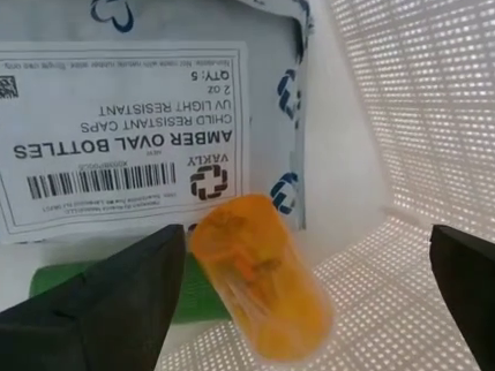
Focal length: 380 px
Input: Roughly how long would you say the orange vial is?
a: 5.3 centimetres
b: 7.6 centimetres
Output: b
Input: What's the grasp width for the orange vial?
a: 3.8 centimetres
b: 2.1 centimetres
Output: a
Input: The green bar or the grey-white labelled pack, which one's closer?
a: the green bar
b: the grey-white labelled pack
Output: b
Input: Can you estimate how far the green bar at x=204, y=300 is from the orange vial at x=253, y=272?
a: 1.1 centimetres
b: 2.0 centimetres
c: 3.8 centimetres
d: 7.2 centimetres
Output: c
